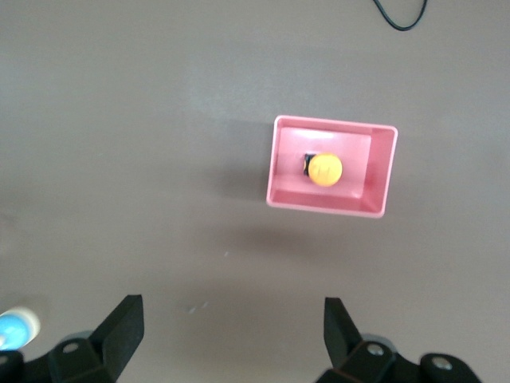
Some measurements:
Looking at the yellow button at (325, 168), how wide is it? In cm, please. Something like 4 centimeters.
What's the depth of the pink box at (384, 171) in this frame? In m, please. The pink box at (384, 171) sits about 0.37 meters away.
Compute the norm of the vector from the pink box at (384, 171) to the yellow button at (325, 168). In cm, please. 8 centimeters
